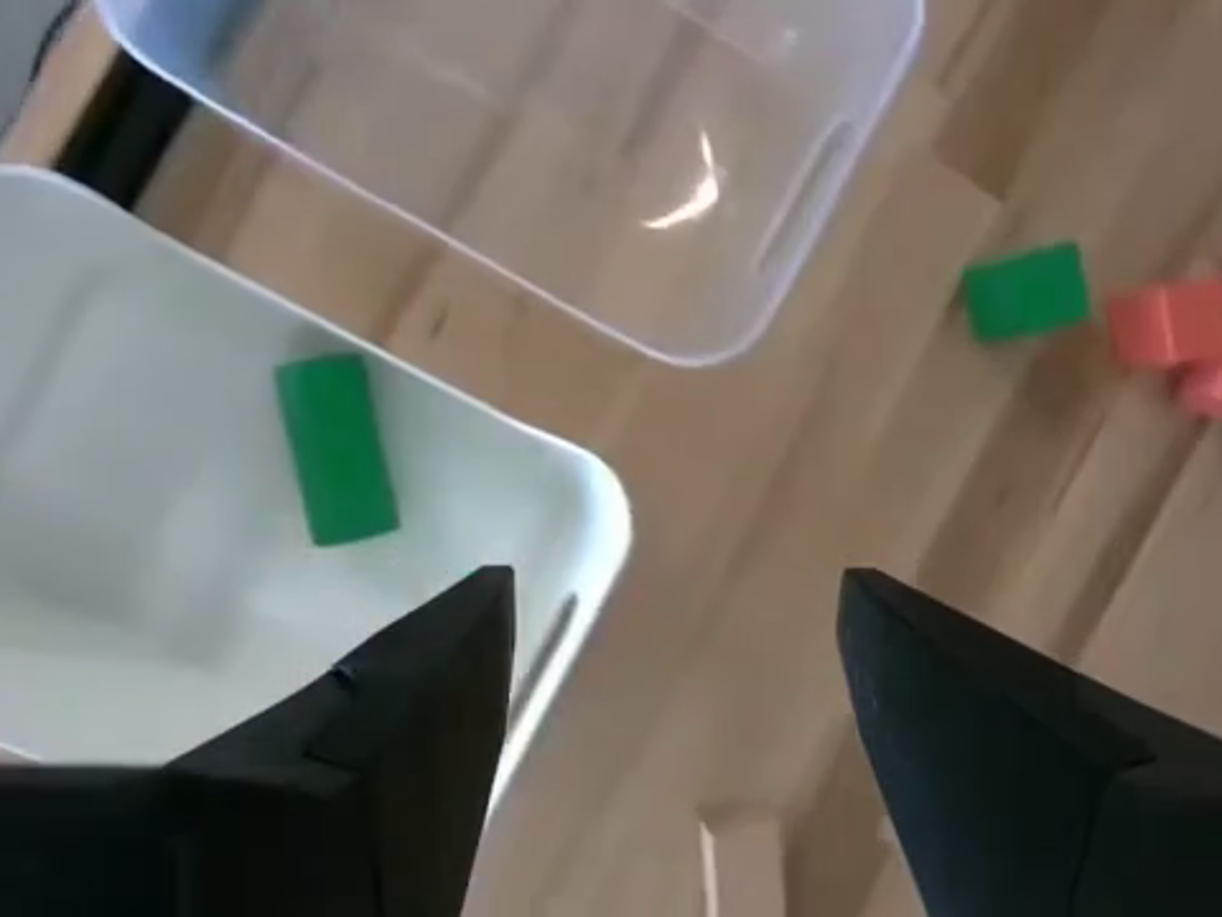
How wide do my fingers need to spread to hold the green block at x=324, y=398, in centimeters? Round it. Around 3 cm
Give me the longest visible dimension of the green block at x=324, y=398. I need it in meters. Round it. Around 0.06 m
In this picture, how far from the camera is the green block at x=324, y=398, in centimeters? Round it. Around 27 cm
